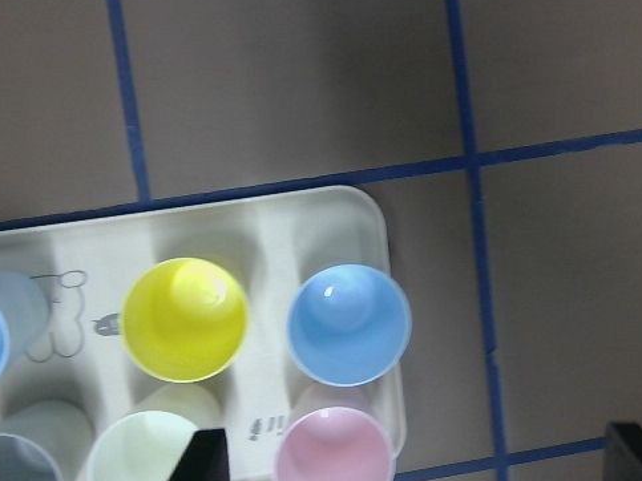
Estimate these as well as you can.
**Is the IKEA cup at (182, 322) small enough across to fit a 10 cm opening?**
Yes.

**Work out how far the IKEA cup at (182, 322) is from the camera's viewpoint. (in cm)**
43.4 cm.

